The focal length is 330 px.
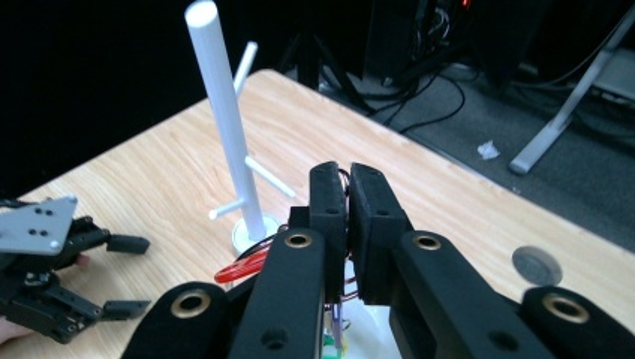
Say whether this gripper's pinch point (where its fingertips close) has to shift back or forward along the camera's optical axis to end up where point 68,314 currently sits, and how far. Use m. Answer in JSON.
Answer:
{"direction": "forward", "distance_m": 0.164}

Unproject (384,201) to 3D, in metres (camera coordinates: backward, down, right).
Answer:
(-0.085, 0.006, 0.017)

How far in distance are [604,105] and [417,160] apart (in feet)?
5.670

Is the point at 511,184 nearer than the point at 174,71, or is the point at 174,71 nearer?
the point at 174,71

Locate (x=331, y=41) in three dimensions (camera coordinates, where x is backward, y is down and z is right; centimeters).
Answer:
(-166.4, -70.8, 7.6)

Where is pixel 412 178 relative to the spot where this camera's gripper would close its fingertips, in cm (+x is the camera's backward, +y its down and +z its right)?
(-33.0, -0.7, 12.1)

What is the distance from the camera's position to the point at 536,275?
34.9 centimetres

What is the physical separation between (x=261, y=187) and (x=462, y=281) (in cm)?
39.3

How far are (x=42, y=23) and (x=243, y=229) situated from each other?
66.2 cm

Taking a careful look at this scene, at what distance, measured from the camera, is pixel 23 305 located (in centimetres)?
23.1

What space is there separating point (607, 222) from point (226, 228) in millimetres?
1387

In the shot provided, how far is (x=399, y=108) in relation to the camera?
5.314ft

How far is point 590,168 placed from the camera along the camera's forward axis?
1.328 m

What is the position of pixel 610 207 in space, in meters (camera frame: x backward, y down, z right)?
(-1.205, 0.105, 1.094)

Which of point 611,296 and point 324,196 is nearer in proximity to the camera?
point 324,196

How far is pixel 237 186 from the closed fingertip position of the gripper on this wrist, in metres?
0.207

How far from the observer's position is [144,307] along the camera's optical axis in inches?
12.51

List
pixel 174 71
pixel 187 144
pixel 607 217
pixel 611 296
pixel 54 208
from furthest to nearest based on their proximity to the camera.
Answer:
pixel 607 217
pixel 174 71
pixel 187 144
pixel 611 296
pixel 54 208

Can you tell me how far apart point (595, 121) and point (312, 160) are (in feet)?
5.544

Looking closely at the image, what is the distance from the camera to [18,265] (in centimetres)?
24.4

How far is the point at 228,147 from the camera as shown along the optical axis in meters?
0.265

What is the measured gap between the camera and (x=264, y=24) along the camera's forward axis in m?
1.350

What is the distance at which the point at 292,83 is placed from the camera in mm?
602

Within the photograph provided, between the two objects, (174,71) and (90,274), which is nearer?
(90,274)

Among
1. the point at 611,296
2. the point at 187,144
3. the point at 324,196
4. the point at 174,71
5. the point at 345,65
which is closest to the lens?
the point at 324,196

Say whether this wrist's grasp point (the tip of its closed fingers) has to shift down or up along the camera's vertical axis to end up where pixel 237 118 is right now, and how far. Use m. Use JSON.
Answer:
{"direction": "up", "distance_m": 0.053}

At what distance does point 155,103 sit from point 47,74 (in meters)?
0.259
